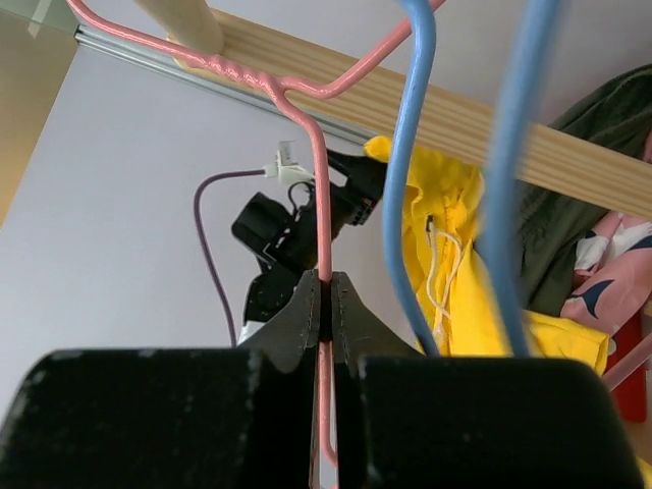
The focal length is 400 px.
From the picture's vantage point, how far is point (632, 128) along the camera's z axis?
369mm

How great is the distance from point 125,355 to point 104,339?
2.429 ft

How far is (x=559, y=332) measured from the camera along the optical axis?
1.189 ft

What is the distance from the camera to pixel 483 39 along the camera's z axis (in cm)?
53.9

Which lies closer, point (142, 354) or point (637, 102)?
point (142, 354)

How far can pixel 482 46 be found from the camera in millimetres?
550

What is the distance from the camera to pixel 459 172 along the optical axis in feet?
1.657

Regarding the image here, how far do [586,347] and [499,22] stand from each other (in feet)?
1.381

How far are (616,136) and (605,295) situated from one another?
157 mm

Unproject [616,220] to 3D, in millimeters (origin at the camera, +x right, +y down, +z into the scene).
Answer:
(291, -28, 385)

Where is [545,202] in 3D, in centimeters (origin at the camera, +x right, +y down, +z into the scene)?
(25.2, -5.4, 44.7)

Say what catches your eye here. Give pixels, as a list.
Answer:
- blue hangers [408,153]
- pink hanger [317,173]

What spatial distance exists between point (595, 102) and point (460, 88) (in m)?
0.276

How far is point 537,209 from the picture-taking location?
1.487 feet

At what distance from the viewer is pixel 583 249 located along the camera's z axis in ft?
1.326

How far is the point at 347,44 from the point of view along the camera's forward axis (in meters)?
0.619
